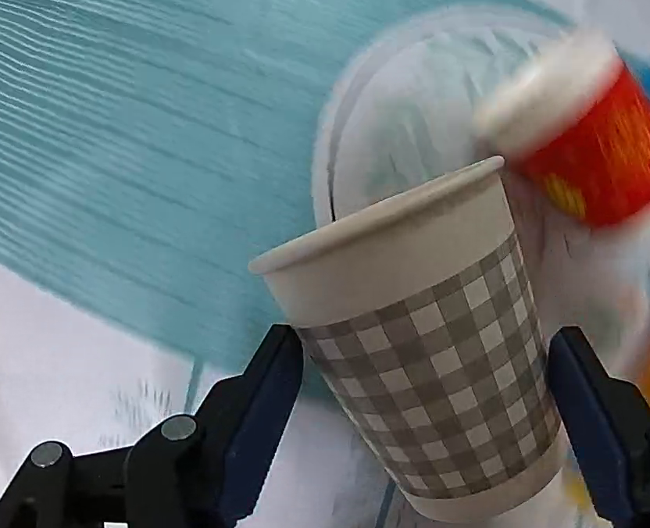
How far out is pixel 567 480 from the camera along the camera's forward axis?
18.0cm

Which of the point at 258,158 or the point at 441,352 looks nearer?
the point at 441,352

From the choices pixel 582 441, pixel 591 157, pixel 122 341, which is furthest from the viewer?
pixel 122 341

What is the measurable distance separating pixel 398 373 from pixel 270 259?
0.119ft

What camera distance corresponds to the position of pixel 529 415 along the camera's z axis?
4.15 inches

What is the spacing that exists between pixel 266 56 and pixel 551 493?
231 mm

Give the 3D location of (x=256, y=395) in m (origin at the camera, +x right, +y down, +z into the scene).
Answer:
(-0.015, 0.027, 0.098)

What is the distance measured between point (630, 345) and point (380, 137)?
15.3 centimetres

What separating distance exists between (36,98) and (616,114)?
245 mm

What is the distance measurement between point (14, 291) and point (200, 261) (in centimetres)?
8.5

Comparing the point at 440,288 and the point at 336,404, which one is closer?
the point at 440,288

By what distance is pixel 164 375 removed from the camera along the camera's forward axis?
0.17 m

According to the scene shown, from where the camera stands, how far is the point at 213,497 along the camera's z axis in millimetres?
73

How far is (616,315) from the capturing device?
0.639ft

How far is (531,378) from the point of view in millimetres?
106

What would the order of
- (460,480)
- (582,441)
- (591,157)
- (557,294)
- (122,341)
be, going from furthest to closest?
(557,294) → (122,341) → (591,157) → (460,480) → (582,441)

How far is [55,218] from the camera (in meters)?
0.18

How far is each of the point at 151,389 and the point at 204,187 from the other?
8.1 centimetres

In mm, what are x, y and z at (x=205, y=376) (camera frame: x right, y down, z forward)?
(-46, 42, 175)

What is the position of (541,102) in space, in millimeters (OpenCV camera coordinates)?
(72, -55, 144)

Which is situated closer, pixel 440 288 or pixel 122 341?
pixel 440 288

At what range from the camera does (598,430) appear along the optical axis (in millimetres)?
78

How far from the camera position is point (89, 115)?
7.32 inches
